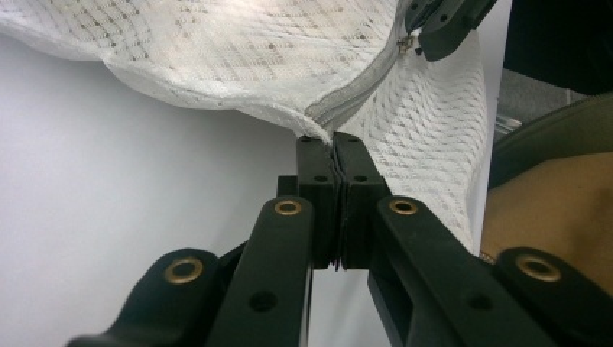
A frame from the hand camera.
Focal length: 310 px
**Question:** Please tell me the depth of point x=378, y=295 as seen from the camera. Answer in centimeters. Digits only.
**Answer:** 8.1

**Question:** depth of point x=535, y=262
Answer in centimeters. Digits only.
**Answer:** 6.2

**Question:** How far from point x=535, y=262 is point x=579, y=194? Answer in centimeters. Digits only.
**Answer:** 21.9

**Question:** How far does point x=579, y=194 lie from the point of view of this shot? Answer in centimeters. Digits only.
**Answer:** 22.3

